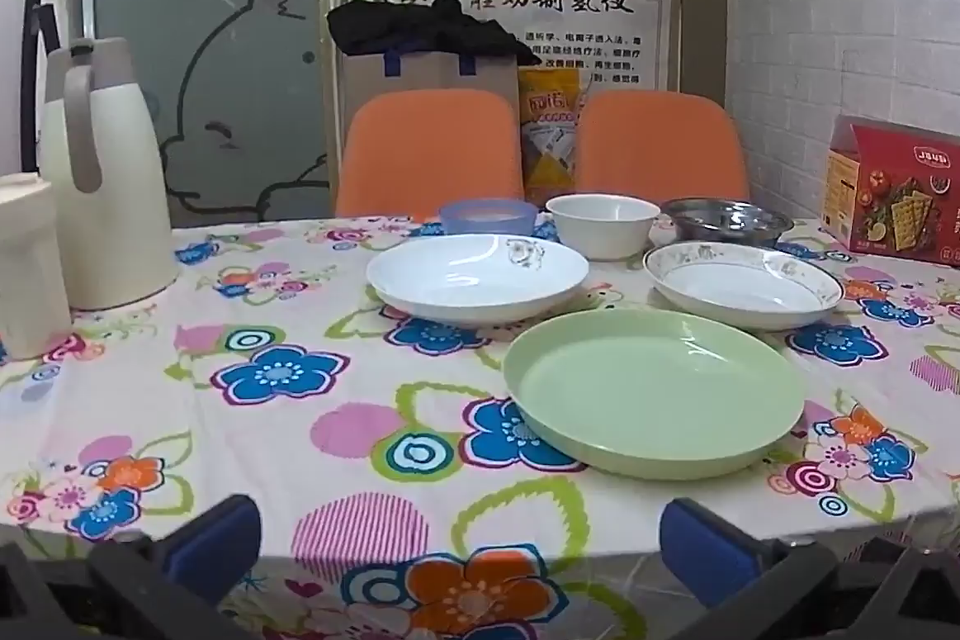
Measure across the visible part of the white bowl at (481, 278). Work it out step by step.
True size ≈ 17.3 cm
Opposite edges: (366, 279), (584, 279)
Apparent size = 584 - 366 = 218 px
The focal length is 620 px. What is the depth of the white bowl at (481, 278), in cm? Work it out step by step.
Depth = focal length × true size / apparent size = 620 × 17.3 / 218 = 49.2 cm
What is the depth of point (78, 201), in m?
0.459
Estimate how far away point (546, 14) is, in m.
1.439
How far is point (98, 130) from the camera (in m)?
0.449
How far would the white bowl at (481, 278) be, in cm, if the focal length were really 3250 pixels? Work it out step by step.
Depth = focal length × true size / apparent size = 3250 × 17.3 / 218 = 257.9 cm
